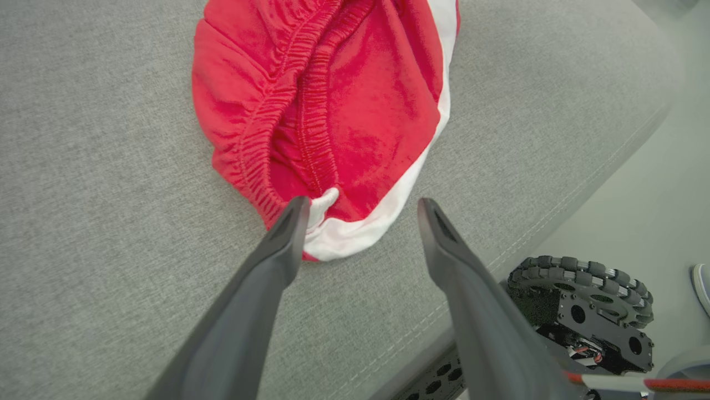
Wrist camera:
estimated depth of point (196, 279)	0.131 m
camera depth of point (390, 361)	0.149 m
Distance (point (530, 60), point (650, 127))	0.171 m
dist point (307, 39) to point (390, 361)	0.188 m
